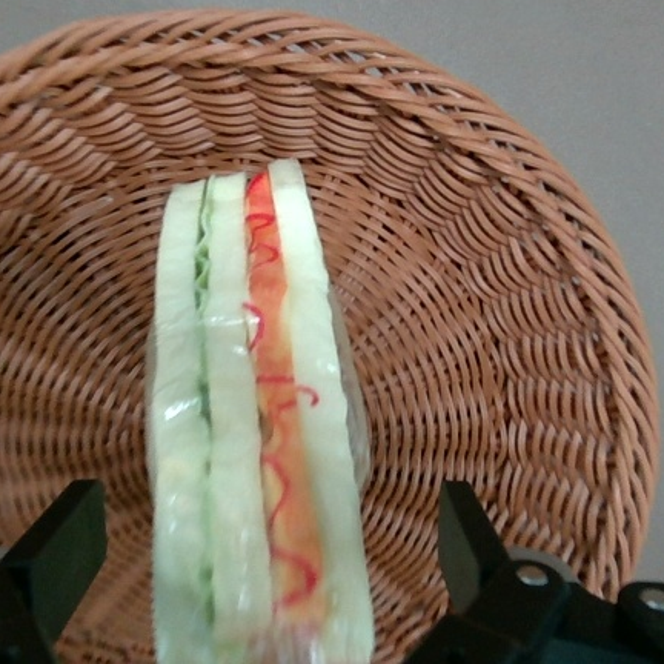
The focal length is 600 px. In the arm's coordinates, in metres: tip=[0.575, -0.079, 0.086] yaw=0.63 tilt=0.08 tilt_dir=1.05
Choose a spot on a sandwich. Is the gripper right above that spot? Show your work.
Sandwich: at (257, 432)
Spot straight below the gripper: (276, 494)
Offset right in the picture: about -0.004 m
Offset up in the picture: about 0.024 m
Picture right, in the arm's axes = (cos(yaw), sin(yaw)) = (cos(0.63), sin(0.63)) = (0.808, 0.589)
Picture up, in the arm's axes = (-sin(yaw), cos(yaw)) = (-0.589, 0.808)
Move = offset right * picture right + offset up * picture up = -0.004 * (0.808, 0.589) + 0.024 * (-0.589, 0.808) = (-0.017, 0.017) m
New position = tip + move = (0.575, -0.079) + (-0.017, 0.017) = (0.558, -0.062) m
Length of the move = sqrt((-0.017)^2 + 0.017^2) = 0.024 m
Lined up (within 0.02 m)? 0.024 >= 0.02, so no
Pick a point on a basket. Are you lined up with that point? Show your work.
Basket: at (501, 311)
Spot straight below the gripper: (276, 494)
Offset right in the picture: about 0.088 m
Offset up in the picture: about 0.039 m
Picture right, in the arm's axes = (cos(yaw), sin(yaw)) = (cos(0.63), sin(0.63)) = (0.808, 0.589)
Picture up, in the arm's axes = (-sin(yaw), cos(yaw)) = (-0.589, 0.808)
Move = offset right * picture right + offset up * picture up = 0.088 * (0.808, 0.589) + 0.039 * (-0.589, 0.808) = (0.048, 0.083) m
New position = tip + move = (0.575, -0.079) + (0.048, 0.083) = (0.623, 0.004) m
Length of the move = sqrt(0.048^2 + 0.083^2) = 0.096 m
Lined up (within 0.02 m)? 0.096 >= 0.02, so no
